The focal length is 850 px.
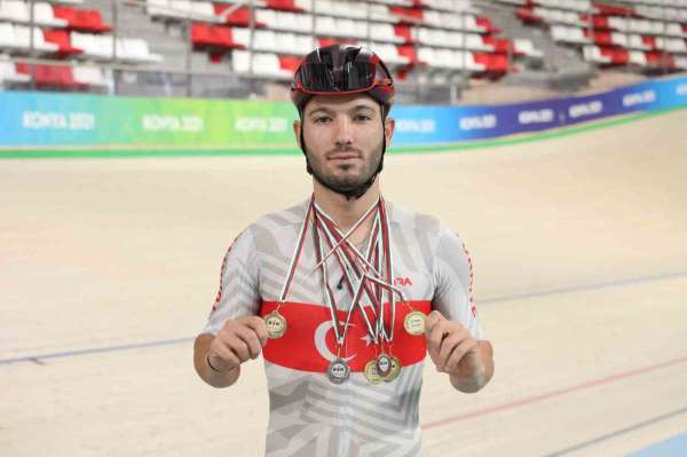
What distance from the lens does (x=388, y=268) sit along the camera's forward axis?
4.77 ft

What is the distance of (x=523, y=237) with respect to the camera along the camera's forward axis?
764 centimetres

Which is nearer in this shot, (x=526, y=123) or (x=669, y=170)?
(x=669, y=170)

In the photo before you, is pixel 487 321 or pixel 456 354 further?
pixel 487 321

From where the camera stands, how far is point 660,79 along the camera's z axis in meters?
15.2

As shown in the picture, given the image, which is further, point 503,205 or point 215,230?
point 503,205

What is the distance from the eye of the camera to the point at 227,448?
2928mm

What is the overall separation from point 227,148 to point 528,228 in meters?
3.99

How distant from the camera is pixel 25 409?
3168 mm

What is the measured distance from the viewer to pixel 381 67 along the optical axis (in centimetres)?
146

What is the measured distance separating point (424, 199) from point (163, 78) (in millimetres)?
3291

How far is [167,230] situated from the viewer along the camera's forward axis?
21.7ft

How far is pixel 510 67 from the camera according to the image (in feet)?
50.5

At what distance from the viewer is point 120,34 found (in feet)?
33.3

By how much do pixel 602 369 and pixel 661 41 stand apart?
16525 millimetres

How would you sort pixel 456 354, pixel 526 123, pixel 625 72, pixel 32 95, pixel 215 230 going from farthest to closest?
pixel 625 72 > pixel 526 123 > pixel 32 95 > pixel 215 230 > pixel 456 354

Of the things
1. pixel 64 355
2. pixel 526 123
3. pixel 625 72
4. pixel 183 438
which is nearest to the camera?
pixel 183 438

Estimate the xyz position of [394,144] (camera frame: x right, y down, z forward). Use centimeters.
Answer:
(69, -113, 1148)

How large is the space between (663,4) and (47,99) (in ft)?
53.5

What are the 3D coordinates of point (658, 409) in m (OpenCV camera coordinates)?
(1.30, 0.75, 3.50)

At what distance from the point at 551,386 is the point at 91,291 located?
2711 millimetres

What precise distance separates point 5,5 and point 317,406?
9333 millimetres

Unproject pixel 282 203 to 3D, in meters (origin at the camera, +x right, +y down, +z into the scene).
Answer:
(-0.59, -0.24, 8.20)
